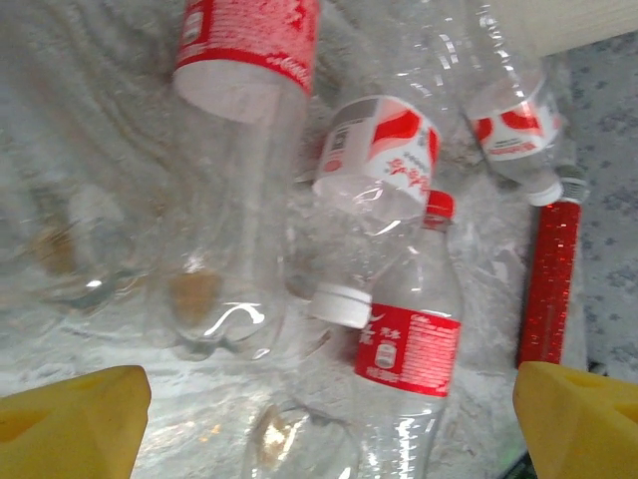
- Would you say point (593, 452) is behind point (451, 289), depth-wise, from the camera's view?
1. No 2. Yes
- 1.
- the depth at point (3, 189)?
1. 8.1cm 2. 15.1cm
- 2.
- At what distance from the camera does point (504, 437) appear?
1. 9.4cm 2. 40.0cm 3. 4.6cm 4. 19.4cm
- 2.
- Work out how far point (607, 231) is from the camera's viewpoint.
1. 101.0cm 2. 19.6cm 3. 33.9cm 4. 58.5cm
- 4.
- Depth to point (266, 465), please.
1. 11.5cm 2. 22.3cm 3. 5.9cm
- 2.
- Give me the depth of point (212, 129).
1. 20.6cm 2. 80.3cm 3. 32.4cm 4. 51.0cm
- 1.
